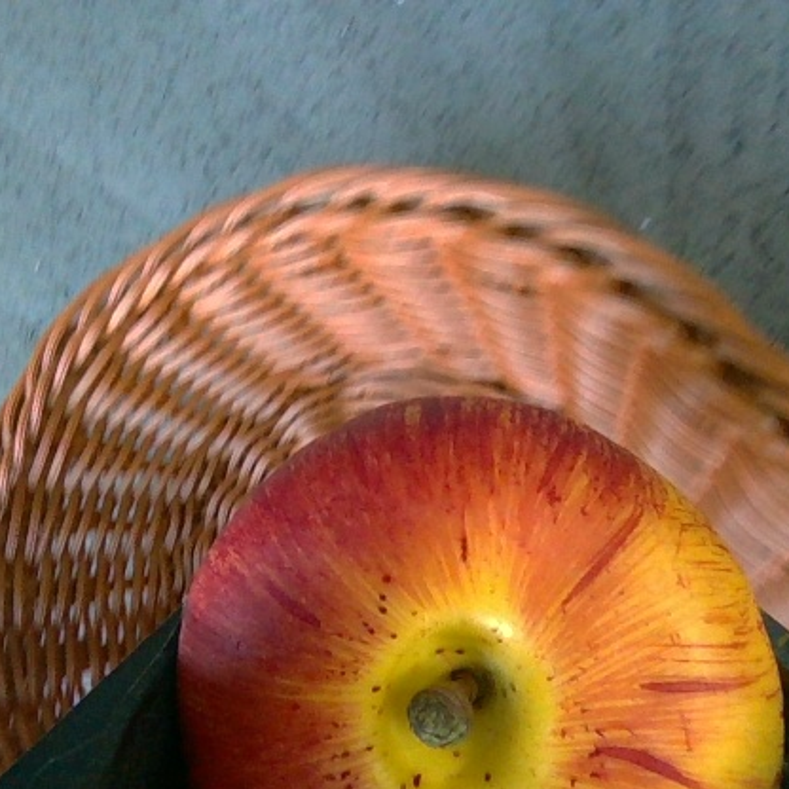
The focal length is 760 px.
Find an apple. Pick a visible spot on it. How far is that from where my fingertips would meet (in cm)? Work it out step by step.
Where the fingertips would meet: pixel (455, 625), depth ≈ 10.2 cm
Apple: pixel (477, 672), depth ≈ 7.5 cm
Forward = object depth - fingertip depth = 7.5 - 10.2 = -2.7 cm
Right of the fingertips ≈ 0.0 cm
Down from the fingertips ≈ -0.1 cm
Total distance = √(forward² + right² + down²) = √((-2.7)² + 0.0² + (-0.1)²) = 2.7 cm
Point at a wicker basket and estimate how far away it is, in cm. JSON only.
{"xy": [469, 251], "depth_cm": 17.0}
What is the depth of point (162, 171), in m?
0.298
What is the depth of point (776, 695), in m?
0.077
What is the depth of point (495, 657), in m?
0.074
